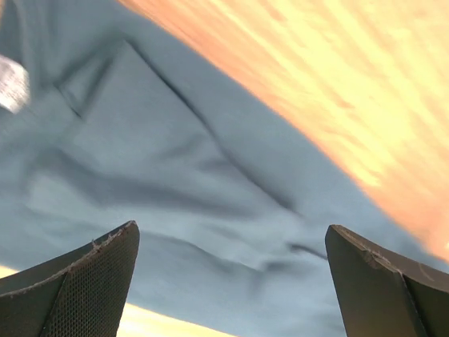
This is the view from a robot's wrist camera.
| sideways move to the slate blue-grey t-shirt at pixel (131, 130) | Left: 3 in. |
| hand lateral shift for the small white printed neck label at pixel (6, 79) | Left: 5 in. |
| fingertip advance needed to reach the small white printed neck label at pixel (6, 79) | 4 in. |
